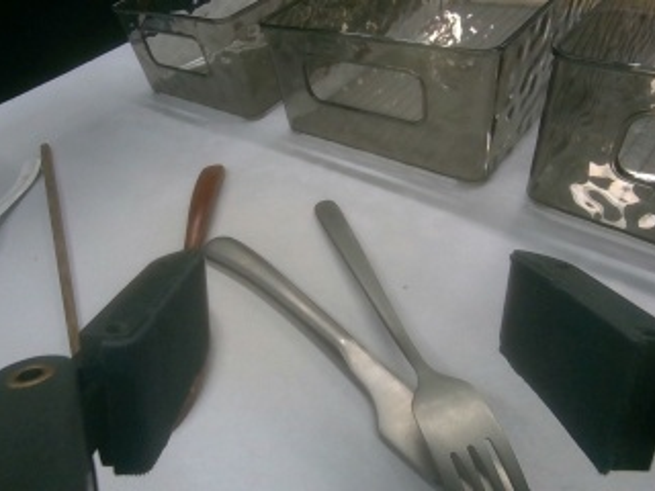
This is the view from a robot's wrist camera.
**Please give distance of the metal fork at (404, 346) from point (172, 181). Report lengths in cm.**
They're about 20.3 cm apart.

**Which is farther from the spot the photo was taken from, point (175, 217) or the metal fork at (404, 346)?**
The farther one is point (175, 217).

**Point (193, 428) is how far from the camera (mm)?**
That's 178 mm.

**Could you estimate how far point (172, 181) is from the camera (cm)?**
It's 30.6 cm away.

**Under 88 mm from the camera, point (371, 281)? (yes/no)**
No

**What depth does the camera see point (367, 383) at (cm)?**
Around 17.7 cm.

